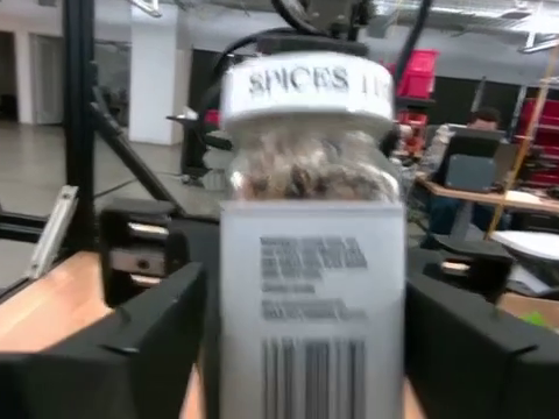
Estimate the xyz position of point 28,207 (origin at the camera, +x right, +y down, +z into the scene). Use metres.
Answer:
(-1.816, -0.012, 2.590)

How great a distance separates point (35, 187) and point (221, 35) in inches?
106.99

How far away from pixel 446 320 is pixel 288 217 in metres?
0.038

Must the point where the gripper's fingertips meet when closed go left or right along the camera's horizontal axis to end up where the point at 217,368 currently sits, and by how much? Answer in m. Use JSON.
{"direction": "left", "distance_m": 0.017}

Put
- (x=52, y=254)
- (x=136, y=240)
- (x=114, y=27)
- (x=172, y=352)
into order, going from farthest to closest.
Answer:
1. (x=114, y=27)
2. (x=52, y=254)
3. (x=136, y=240)
4. (x=172, y=352)

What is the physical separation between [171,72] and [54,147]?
171.7 centimetres

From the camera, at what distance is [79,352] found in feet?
0.181

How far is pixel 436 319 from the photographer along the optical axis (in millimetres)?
80

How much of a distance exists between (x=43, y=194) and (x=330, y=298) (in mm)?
3354

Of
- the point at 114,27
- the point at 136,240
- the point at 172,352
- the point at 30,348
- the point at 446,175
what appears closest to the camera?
the point at 172,352

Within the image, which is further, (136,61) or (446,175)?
(136,61)

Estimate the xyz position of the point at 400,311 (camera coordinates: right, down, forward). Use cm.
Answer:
(2.6, 2.2, 8.4)

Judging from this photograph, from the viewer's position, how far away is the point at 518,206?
1.980 m

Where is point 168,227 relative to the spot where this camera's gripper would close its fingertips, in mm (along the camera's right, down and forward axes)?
(-51, -11, 48)

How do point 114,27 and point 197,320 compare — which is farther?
point 114,27

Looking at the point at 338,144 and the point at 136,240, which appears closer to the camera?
the point at 338,144

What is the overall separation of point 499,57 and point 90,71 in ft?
15.703

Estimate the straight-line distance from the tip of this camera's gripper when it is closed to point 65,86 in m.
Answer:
0.559

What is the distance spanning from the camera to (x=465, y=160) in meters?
2.035

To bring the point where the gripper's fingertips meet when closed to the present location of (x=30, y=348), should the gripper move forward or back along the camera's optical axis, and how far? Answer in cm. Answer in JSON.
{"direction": "forward", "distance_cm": 25.6}

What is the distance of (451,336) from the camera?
0.076m

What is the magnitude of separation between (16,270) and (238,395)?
8.091ft

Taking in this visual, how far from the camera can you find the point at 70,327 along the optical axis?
0.407m

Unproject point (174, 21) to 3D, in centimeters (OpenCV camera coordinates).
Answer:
(-126.8, -225.6, 442.6)

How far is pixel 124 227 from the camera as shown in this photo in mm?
172

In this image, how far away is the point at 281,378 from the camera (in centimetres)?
7.9

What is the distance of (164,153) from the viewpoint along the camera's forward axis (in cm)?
448.5
